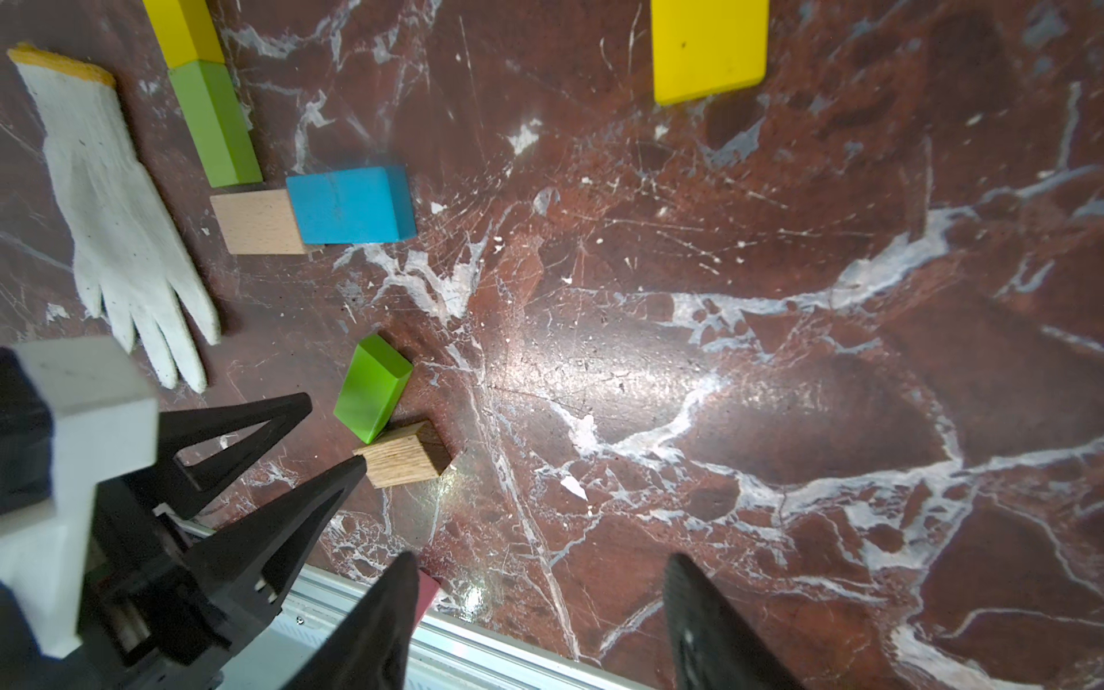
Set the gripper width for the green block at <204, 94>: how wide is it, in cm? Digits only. 2.8
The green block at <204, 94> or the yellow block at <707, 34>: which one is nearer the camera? yellow block
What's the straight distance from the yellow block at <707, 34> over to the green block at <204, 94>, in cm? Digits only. 22.1
